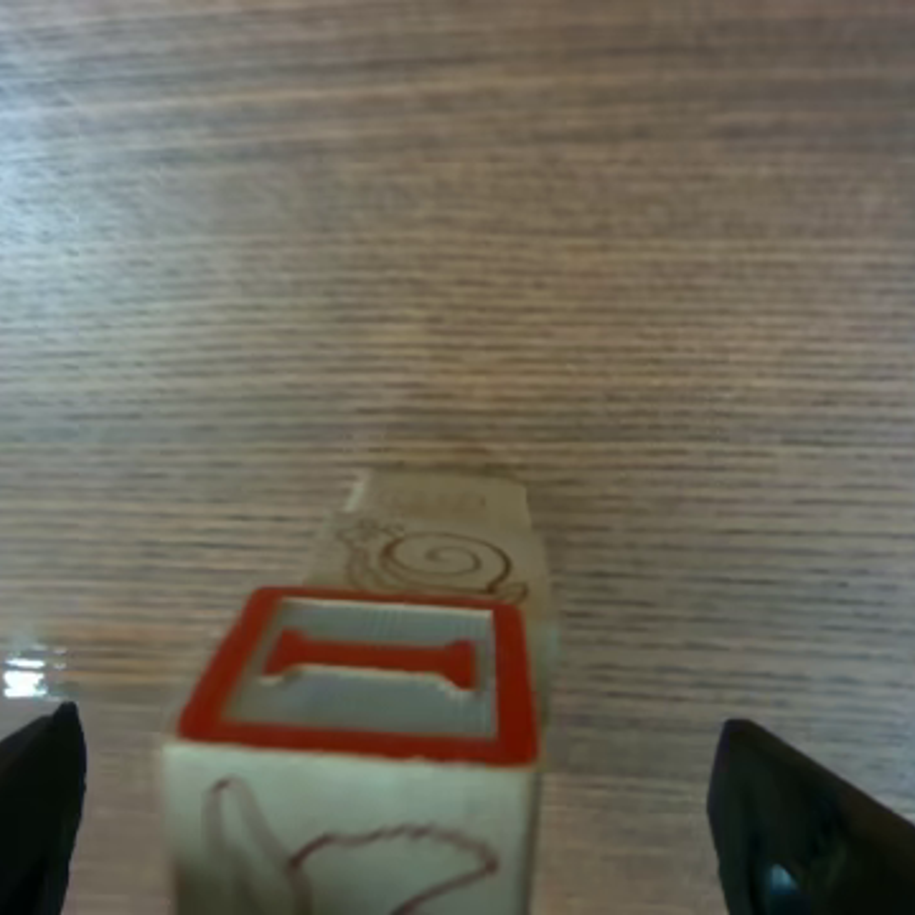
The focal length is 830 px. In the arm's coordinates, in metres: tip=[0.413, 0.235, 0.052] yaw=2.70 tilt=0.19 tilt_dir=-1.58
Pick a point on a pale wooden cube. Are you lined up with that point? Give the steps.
Pale wooden cube: at (349, 753)
Going straight down, the gripper lands at: (424, 551)
Offset right in the picture ≈ -0.002 m
Offset up in the picture ≈ 0.017 m (as if seen from straight overhead; perspective puts the point's pixel below the landing spot)
Picture right, in the arm's axes = (cos(yaw), sin(yaw)) = (cos(2.70), sin(2.70)) = (-0.904, 0.427)
Picture up, in the arm's axes = (-sin(yaw), cos(yaw)) = (-0.427, -0.904)
Move = offset right × picture right + offset up × picture up = -0.002 × (-0.904, 0.427) + 0.017 × (-0.427, -0.904) = (-0.005, -0.016) m
New position = tip + move = (0.413, 0.235) + (-0.005, -0.016) = (0.408, 0.219) m
Length of the move = √((-0.005)² + (-0.016)²) = 0.017 m
Lined up (within 0.02 m)? 0.017 < 0.02, so yes
